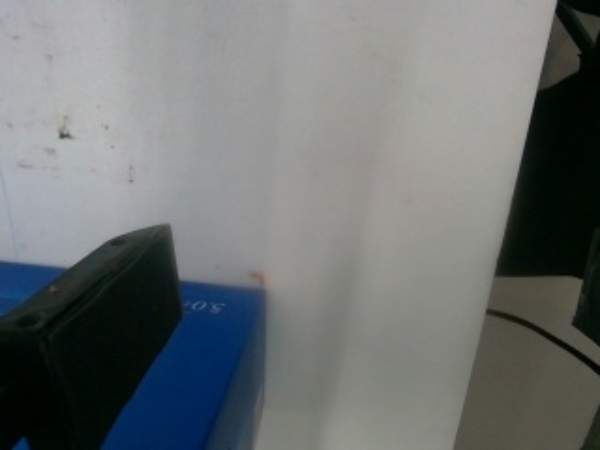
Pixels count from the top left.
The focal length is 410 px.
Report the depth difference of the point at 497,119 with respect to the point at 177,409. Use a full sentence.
The additional distance from the camera to the point at 497,119, beyond the point at 177,409, is 1.9 in.

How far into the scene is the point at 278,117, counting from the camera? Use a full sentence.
The distance between the lens and the point at 278,117 is 8.9 in.

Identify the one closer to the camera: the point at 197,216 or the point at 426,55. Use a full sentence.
Between the point at 197,216 and the point at 426,55, the one more in the foreground is the point at 426,55.

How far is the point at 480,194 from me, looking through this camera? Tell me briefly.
The point at 480,194 sits 8.9 in from the camera.

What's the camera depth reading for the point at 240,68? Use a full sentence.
Looking through the camera, the point at 240,68 is about 8.6 in away.

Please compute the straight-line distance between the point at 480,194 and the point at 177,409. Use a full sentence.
The actual distance between the point at 480,194 and the point at 177,409 is close to 7.4 in.

